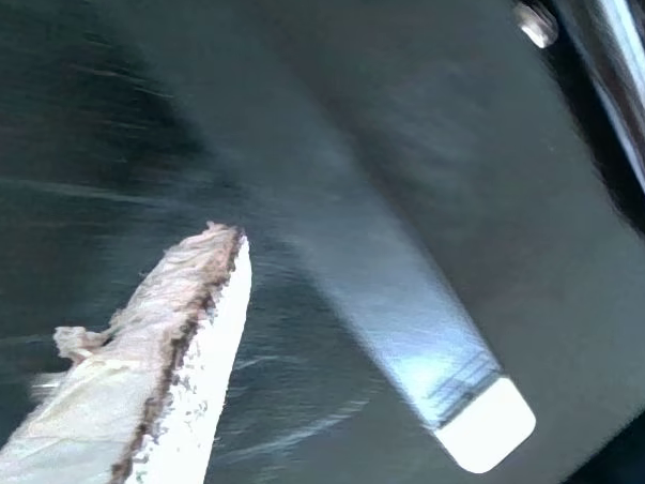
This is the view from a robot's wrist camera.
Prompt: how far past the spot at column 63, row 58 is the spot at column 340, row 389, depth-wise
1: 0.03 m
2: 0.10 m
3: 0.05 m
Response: 1: 0.03 m

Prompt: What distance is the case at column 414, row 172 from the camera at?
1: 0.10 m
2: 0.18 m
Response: 2: 0.18 m

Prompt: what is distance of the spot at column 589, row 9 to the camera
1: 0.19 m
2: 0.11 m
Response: 1: 0.19 m

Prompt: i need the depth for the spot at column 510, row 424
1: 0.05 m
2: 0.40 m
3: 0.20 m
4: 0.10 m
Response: 3: 0.20 m

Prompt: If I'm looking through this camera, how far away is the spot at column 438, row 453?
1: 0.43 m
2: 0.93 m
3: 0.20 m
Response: 3: 0.20 m

